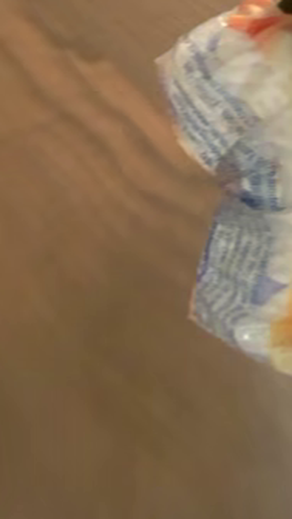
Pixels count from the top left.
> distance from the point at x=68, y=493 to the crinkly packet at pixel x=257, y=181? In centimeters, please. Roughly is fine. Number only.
20
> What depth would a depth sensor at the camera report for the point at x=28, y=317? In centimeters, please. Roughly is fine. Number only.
25
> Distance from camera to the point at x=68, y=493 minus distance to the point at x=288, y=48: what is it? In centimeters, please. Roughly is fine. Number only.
16
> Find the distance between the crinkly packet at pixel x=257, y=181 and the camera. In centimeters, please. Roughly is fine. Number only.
7
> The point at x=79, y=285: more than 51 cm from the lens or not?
No
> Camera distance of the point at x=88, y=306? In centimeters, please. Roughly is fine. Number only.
26
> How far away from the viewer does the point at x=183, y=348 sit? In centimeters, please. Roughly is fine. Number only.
25
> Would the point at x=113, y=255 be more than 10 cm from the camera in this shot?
Yes
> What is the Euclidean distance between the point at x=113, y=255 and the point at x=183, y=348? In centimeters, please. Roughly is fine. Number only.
6
